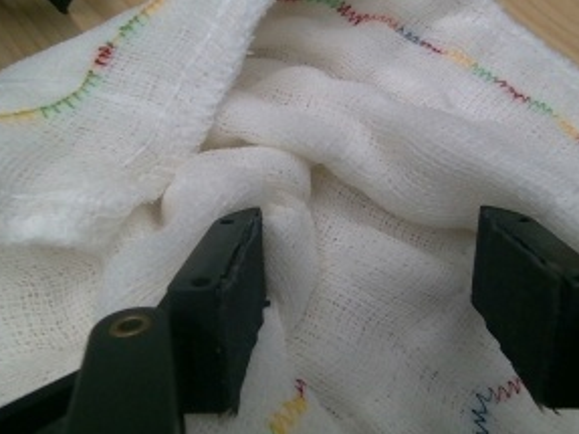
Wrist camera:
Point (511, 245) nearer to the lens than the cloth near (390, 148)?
yep

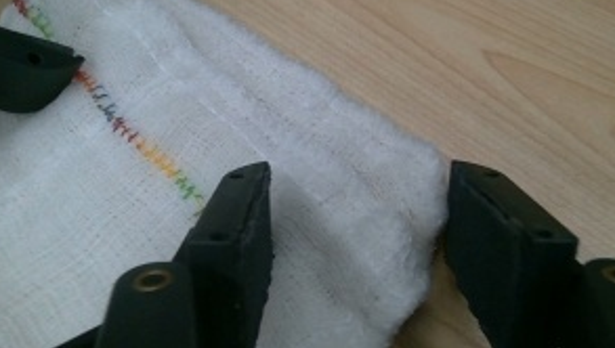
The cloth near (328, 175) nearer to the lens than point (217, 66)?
yep

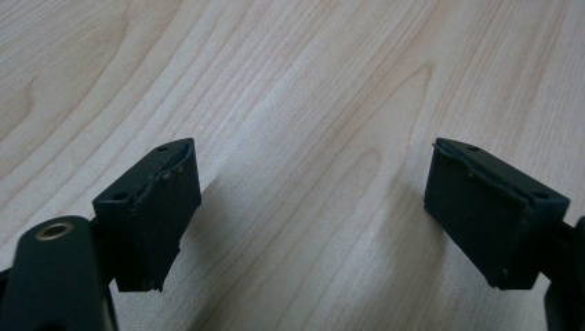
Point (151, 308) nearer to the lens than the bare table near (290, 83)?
yep

